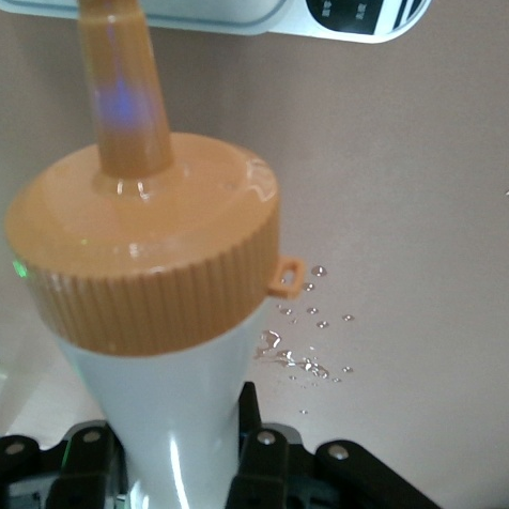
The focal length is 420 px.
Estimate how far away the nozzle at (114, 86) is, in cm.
7.3
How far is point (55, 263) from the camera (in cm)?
6.8
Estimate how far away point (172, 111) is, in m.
0.255
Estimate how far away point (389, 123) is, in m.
0.234
